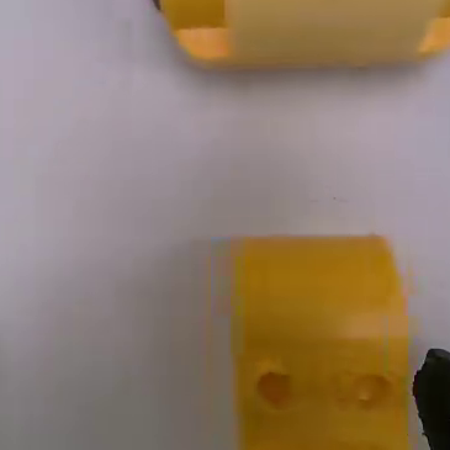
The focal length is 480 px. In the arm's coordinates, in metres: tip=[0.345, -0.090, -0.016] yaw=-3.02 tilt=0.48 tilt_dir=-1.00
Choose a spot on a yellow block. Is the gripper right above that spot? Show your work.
Yellow block: pixel (321, 335)
Spot straight below the gripper: (201, 347)
Error right in the image ≈ 0.025 m
Error up in the image ≈ 0.010 m
Image right, in the arm's axes = (cos(yaw), sin(yaw)) = (cos(-3.02), sin(-3.02)) = (-0.993, -0.121)
Image up, in the arm's axes = (-sin(yaw), cos(yaw)) = (0.121, -0.993)
Move = error right × image right + error up × image up = 0.025 × (-0.993, -0.121) + 0.010 × (0.121, -0.993) = (-0.024, -0.013) m
Goal = tip + move = (0.345, -0.090) + (-0.024, -0.013) = (0.321, -0.103) m
Distance to move = √((-0.024)² + (-0.013)²) = 0.027 m
Lined up (within 0.02 m)? 0.027 ≥ 0.02, so no
